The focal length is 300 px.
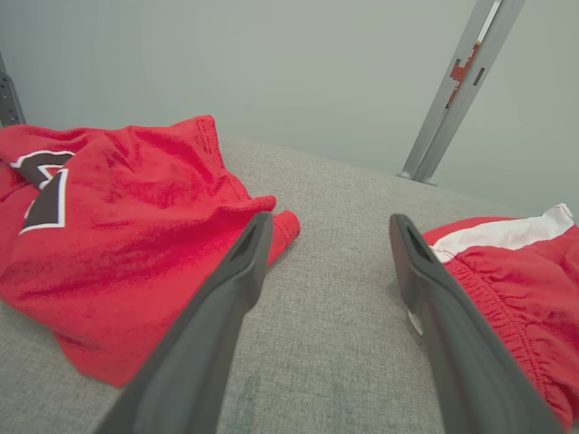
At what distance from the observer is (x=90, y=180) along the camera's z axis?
0.191 meters

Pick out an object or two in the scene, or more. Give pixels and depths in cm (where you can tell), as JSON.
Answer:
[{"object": "jersey", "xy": [116, 240], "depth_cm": 17.3}, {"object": "shorts", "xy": [568, 301]}]

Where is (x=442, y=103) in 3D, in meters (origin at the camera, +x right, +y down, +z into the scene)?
(0.320, -0.238, 0.577)

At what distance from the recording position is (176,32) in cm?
59.4

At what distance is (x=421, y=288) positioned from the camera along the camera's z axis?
77 millimetres

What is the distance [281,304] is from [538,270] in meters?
0.179

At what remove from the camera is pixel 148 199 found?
0.716 feet

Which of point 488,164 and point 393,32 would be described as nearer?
point 393,32

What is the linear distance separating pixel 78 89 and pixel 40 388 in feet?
2.511

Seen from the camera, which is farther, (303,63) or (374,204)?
(303,63)

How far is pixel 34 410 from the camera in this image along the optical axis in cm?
14.2

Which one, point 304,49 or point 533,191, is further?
point 533,191

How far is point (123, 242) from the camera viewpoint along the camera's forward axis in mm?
174

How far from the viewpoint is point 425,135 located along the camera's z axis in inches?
24.48

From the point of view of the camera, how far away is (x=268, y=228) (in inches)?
3.93

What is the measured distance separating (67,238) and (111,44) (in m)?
0.649

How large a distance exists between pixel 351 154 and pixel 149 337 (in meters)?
0.603

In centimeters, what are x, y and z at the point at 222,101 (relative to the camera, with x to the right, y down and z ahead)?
(-14.8, -25.7, 66.2)
